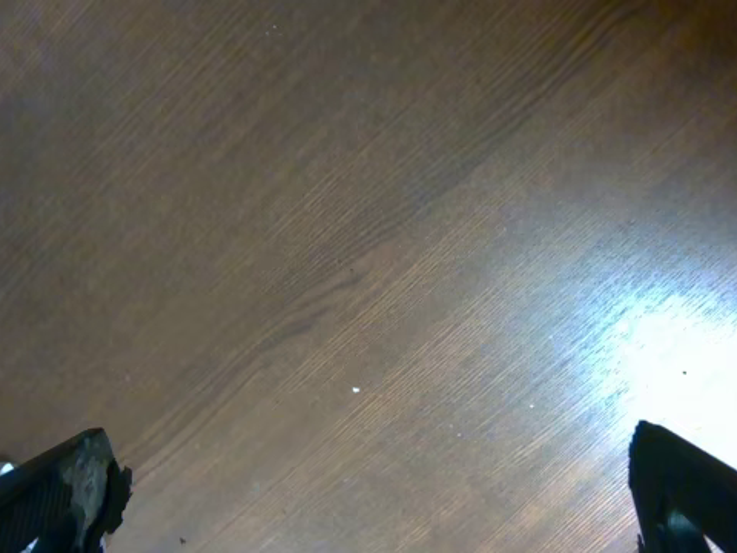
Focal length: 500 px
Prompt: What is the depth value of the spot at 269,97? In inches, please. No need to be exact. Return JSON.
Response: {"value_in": 14}

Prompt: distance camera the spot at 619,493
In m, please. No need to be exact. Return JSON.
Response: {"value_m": 0.38}

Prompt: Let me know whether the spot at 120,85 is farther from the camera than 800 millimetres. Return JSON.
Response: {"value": false}

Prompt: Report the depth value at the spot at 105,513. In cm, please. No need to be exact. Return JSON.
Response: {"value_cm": 9}

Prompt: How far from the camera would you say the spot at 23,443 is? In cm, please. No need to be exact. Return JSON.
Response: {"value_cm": 38}

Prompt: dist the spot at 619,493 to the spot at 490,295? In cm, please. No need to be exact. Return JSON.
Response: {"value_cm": 18}

